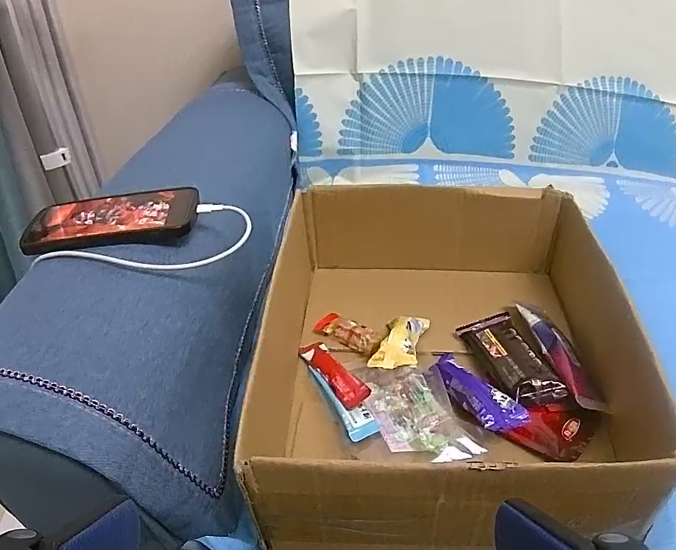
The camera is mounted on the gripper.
Give a pixel on a purple bar, and its distance along the optical axis in centimetres. If it isn't there, say "skip".
<474, 392>, 40.4 centimeters
What distance separates the surface at <258, 180> from the camera, in centimetres?
61.4 centimeters
Please report the distance between the lens and the blue armrest located at <129, 349>. Give it in centimetres. If it isn't there, say "skip".
35.4 centimeters
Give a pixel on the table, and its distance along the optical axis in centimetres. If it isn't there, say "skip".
skip
What distance is the phone from the camera at, in centimetres? If it isn't there, say "skip".
44.3 centimeters
